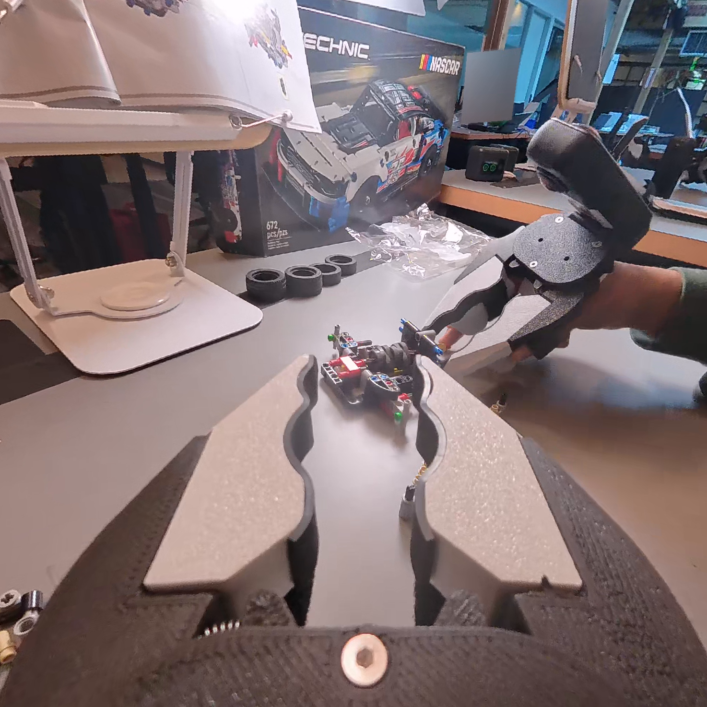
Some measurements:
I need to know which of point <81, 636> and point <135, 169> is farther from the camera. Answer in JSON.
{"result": "point <135, 169>"}
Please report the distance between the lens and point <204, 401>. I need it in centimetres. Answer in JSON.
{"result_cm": 28.9}
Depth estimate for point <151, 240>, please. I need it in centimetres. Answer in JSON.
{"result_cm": 186.7}
